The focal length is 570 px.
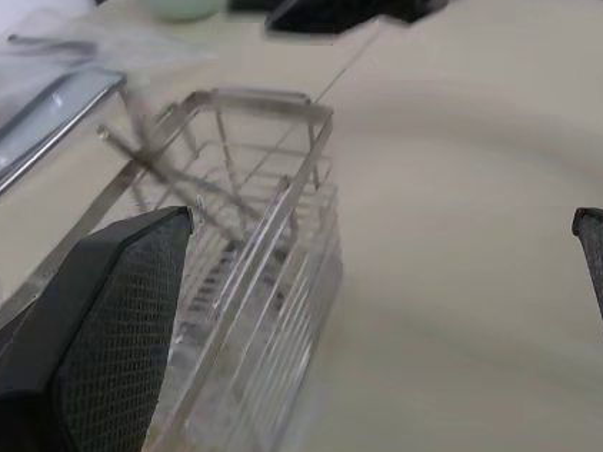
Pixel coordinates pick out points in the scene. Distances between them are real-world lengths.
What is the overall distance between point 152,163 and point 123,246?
0.614 feet

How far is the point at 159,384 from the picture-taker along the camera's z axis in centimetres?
8.8

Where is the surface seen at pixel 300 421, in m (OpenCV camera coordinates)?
(0.000, 0.105, 0.313)

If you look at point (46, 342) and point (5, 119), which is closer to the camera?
point (46, 342)

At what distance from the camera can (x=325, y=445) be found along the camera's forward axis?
0.30 m

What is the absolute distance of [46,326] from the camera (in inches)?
2.56

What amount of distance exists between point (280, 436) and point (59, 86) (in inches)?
17.53

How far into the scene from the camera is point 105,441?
69 mm

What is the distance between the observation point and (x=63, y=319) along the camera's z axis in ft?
0.21

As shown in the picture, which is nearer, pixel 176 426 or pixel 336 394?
pixel 176 426

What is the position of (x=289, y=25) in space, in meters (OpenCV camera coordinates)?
(-0.005, -0.081, 0.224)

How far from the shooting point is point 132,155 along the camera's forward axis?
25.7 centimetres

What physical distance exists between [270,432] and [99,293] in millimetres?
260

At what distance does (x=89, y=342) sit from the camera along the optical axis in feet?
0.21

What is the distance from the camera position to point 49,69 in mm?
603

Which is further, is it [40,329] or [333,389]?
[333,389]
